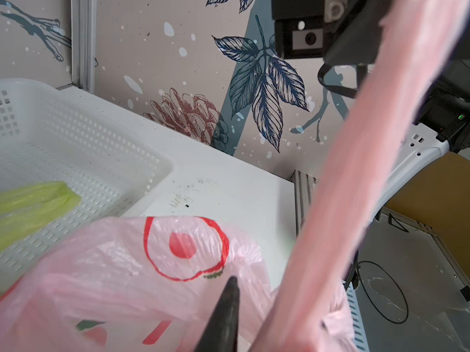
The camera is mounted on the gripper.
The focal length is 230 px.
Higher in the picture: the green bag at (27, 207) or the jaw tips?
The green bag at (27, 207)
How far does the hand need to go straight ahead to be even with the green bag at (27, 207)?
8 cm
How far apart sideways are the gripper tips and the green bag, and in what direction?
Left 18 cm
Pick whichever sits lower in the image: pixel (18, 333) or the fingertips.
Pixel (18, 333)
